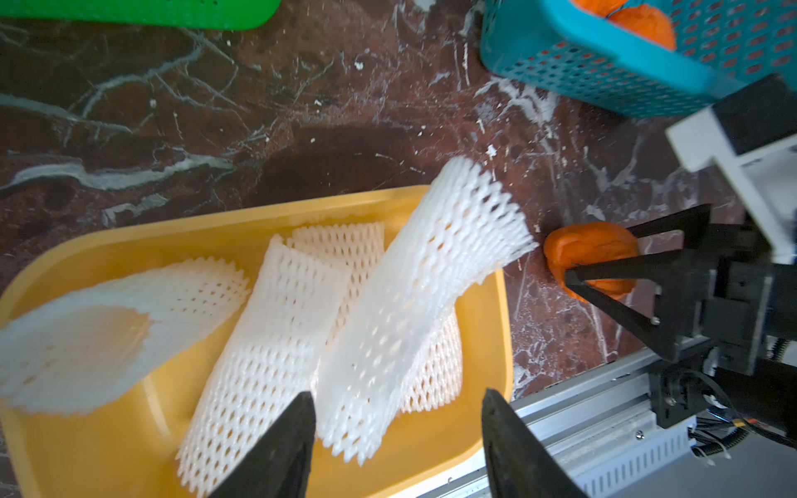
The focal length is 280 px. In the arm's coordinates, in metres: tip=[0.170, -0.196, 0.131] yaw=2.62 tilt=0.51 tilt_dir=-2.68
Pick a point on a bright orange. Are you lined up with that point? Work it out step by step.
Bright orange: at (593, 242)
Going straight down, the gripper lands at: (374, 361)
Gap right in the image ≈ 0.189 m
Gap up in the image ≈ 0.047 m
Image right, in the arm's axes = (cos(yaw), sin(yaw)) = (cos(2.62), sin(2.62)) = (-0.867, 0.498)
Image up, in the arm's axes = (-sin(yaw), cos(yaw)) = (-0.498, -0.867)
Move = gap right · image right + gap up · image up = 0.189 · (-0.867, 0.498) + 0.047 · (-0.498, -0.867) = (-0.187, 0.053) m
New position = tip + move = (0.170, -0.196) + (-0.187, 0.053) = (-0.017, -0.143) m
Distance to move = √((-0.187)² + 0.053²) = 0.194 m
Lined up (within 0.02 m)? 0.194 ≥ 0.02, so no
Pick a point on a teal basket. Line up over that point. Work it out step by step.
Teal basket: at (549, 45)
Going straight down, the gripper lands at: (374, 361)
Gap right in the image ≈ 0.116 m
Gap up in the image ≈ 0.162 m
Image right, in the arm's axes = (cos(yaw), sin(yaw)) = (cos(2.62), sin(2.62)) = (-0.867, 0.498)
Image up, in the arm's axes = (-sin(yaw), cos(yaw)) = (-0.498, -0.867)
Move = gap right · image right + gap up · image up = 0.116 · (-0.867, 0.498) + 0.162 · (-0.498, -0.867) = (-0.181, -0.083) m
New position = tip + move = (0.170, -0.196) + (-0.181, -0.083) = (-0.011, -0.279) m
Distance to move = √((-0.181)² + (-0.083)²) = 0.199 m
Lined up already (within 0.02 m)? 0.199 ≥ 0.02, so no
